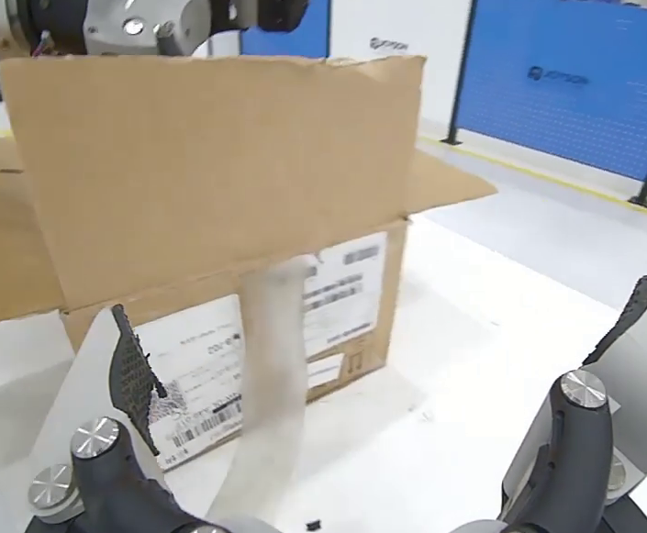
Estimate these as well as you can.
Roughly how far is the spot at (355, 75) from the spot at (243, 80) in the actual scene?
7.3 centimetres

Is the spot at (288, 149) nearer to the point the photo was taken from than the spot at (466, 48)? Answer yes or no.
yes

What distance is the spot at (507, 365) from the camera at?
43.5 centimetres

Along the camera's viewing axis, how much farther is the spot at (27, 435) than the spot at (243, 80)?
13.3 centimetres

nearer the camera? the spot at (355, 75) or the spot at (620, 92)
the spot at (355, 75)

